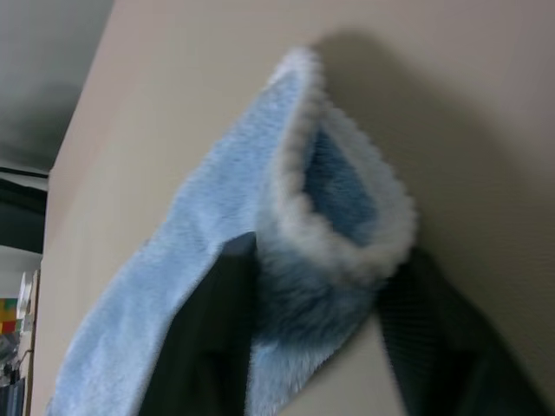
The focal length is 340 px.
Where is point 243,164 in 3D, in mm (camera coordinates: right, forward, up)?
(-10, 120, 15)

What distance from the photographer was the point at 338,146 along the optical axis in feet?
0.286

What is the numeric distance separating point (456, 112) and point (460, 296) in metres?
0.045

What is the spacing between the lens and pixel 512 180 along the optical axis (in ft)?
0.241

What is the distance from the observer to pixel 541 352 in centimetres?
6.9

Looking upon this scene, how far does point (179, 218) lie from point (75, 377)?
173mm

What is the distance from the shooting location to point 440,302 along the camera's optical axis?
64 mm

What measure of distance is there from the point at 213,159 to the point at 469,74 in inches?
3.41

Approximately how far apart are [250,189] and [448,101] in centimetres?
6.5

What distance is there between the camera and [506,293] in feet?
0.238

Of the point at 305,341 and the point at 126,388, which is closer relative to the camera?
the point at 305,341

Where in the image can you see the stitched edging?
[346, 251]

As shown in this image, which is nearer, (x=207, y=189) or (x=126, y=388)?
(x=207, y=189)

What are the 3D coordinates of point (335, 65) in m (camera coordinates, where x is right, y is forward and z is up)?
(0.021, 0.114, 0.048)

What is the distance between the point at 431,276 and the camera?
0.066m

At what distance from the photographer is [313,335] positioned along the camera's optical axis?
0.084 meters

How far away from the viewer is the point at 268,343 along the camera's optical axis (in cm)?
9.0
